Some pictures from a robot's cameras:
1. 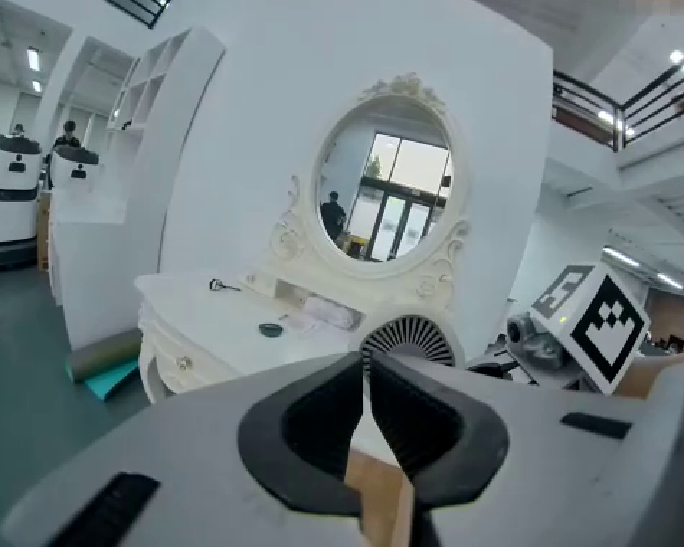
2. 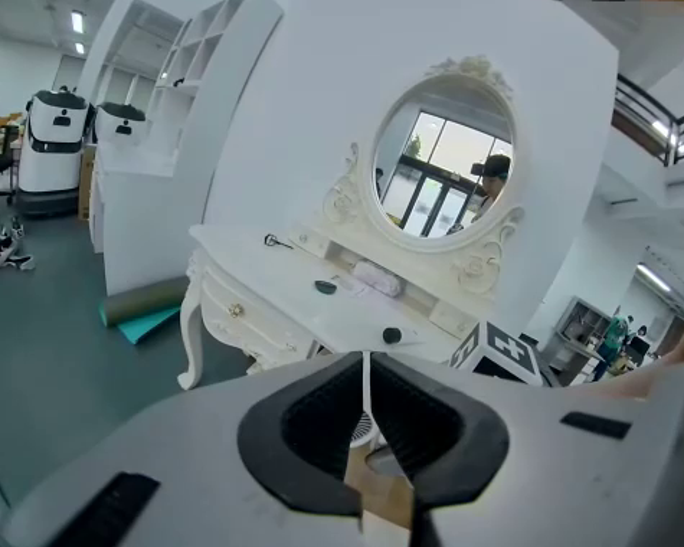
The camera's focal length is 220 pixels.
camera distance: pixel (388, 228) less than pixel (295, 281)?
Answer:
Nope
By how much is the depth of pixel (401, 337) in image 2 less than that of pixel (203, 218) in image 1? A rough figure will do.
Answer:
53 cm
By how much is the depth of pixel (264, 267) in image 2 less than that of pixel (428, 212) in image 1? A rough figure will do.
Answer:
12 cm
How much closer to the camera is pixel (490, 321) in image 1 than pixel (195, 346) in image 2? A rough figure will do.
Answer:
13 cm
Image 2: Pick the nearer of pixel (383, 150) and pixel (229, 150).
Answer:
Pixel (383, 150)
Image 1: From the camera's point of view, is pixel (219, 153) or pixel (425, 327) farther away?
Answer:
Pixel (219, 153)
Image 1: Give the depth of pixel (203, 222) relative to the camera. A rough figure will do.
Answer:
96 cm
